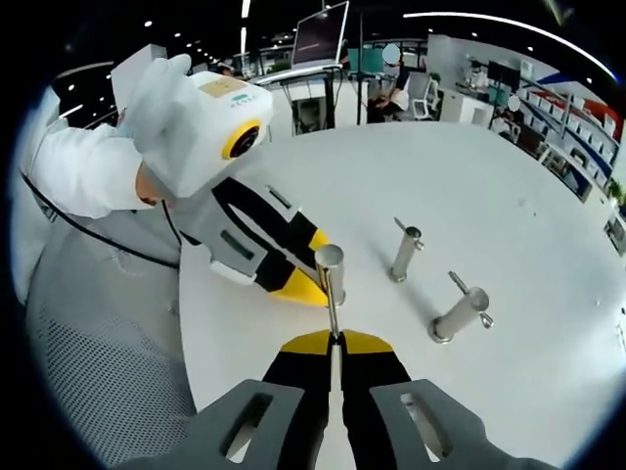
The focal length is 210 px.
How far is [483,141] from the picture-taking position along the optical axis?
20.39 inches

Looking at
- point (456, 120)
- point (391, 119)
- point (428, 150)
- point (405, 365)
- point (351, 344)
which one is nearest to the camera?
point (351, 344)

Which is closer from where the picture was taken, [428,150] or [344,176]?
[344,176]

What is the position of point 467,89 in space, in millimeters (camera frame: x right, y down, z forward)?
(2842, -3040, 2597)

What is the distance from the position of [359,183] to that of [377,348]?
10.42 inches

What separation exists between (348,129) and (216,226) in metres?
0.486

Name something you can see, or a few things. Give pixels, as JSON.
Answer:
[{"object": "thin cotter pin", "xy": [333, 311]}]

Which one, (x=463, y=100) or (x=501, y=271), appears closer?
(x=501, y=271)

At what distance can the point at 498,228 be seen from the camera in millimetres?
235

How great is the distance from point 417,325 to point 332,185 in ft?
0.750

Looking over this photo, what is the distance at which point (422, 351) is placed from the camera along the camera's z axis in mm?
145

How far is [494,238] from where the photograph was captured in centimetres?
22.3

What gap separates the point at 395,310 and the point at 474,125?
3.298 feet

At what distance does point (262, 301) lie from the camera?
187 mm

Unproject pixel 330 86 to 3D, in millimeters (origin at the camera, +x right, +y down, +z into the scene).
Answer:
(17, -604, 655)

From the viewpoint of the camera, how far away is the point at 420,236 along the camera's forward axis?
0.149 metres

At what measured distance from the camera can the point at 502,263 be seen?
0.194 meters

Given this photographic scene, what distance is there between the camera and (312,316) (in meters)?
0.175
